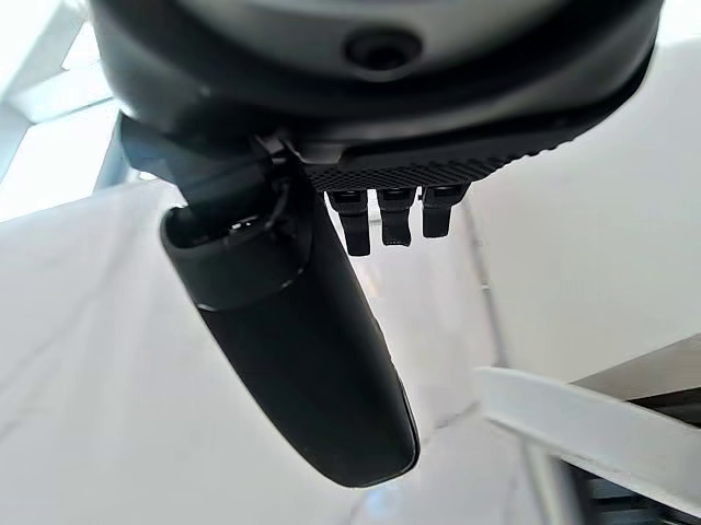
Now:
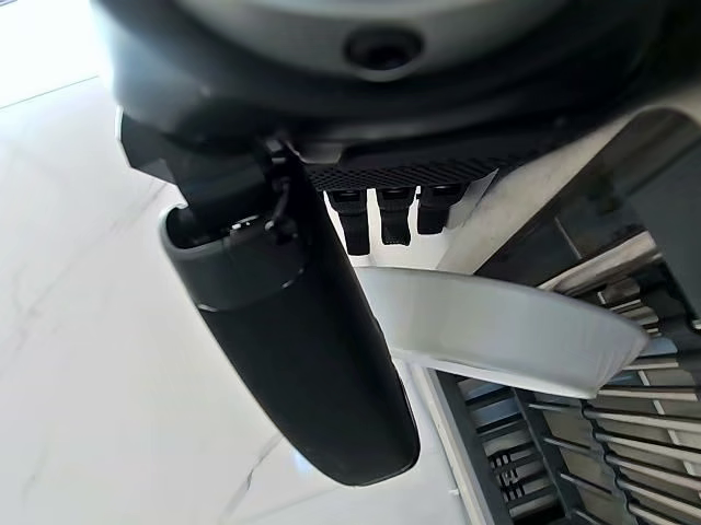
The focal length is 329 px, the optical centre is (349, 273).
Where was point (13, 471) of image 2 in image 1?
[164, 451]
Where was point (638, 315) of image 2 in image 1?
out of view
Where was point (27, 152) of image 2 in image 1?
hidden
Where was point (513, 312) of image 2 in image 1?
[683, 450]
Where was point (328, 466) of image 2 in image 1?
on the gripper
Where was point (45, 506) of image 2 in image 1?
[182, 488]
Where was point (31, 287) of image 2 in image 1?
hidden
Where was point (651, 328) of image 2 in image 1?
out of view
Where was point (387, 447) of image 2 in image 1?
on the gripper
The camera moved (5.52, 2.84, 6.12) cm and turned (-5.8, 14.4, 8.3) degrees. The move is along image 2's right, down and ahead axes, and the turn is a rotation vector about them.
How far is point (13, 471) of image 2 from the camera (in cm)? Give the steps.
Same point in image 1: (164, 451)
Lens distortion: too large to triangulate
Depth by eye ≈ 44.1 cm
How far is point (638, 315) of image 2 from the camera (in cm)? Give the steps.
Same point in image 1: out of view, so can't triangulate
Depth by eye ≈ 15.0 cm
